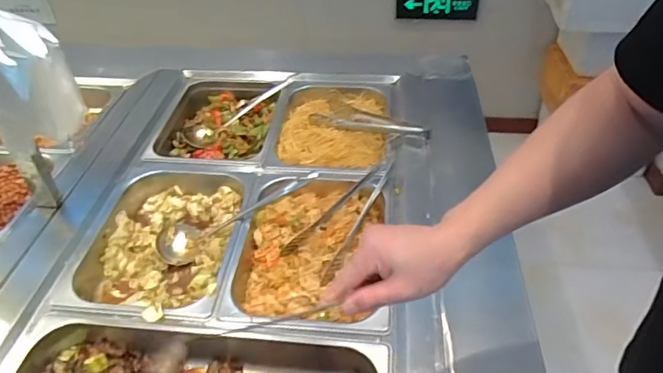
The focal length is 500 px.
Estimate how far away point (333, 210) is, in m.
0.84
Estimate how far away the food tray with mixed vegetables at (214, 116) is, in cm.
106.2
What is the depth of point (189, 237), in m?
0.80
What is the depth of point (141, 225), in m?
0.79
